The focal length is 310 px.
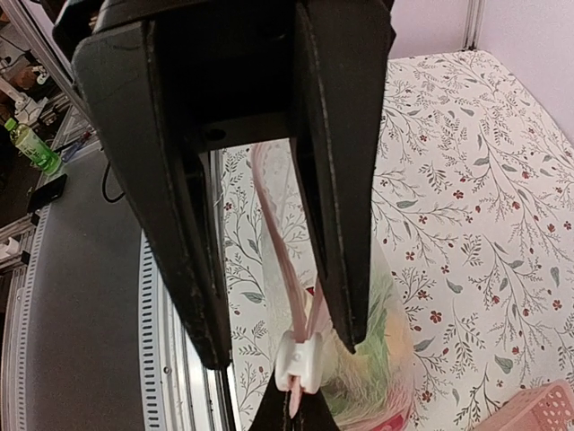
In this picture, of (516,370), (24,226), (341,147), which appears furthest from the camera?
(24,226)

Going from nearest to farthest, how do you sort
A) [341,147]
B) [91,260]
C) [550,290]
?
[341,147]
[550,290]
[91,260]

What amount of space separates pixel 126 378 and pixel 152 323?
4.01 inches

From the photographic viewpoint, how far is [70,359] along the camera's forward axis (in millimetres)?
412

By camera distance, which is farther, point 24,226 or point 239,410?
point 24,226

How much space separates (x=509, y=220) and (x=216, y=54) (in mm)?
488

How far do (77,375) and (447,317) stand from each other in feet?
1.96

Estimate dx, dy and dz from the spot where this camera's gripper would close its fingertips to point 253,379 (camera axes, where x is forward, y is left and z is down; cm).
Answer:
(26.6, 4.7, 16.5)

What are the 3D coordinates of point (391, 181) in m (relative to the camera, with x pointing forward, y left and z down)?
(0.469, -0.165, -0.051)

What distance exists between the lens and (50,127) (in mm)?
930

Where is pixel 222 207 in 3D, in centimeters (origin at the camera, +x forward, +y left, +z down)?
(50.8, 11.0, -1.0)

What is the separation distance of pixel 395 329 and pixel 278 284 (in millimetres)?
172

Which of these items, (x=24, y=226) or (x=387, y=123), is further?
(x=24, y=226)

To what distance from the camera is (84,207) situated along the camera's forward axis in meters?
0.59

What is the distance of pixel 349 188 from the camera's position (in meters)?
0.06

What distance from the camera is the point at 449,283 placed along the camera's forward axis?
370 mm

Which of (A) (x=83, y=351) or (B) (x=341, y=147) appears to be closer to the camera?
(B) (x=341, y=147)

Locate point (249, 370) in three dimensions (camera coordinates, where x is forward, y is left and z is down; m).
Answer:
(0.367, 0.051, 0.207)

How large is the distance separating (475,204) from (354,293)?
452 mm

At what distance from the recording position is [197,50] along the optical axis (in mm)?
66

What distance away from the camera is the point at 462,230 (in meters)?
0.40

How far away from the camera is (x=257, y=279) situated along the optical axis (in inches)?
16.97

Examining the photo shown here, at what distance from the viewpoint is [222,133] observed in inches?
4.29

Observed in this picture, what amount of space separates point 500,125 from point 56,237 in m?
0.98

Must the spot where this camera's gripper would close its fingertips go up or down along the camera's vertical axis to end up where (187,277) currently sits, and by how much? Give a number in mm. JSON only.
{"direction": "up", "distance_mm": 40}

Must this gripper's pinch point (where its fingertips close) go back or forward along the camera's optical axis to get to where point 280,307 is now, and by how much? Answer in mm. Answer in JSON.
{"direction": "forward", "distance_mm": 311}

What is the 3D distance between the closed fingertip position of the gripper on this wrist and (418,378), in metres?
0.32
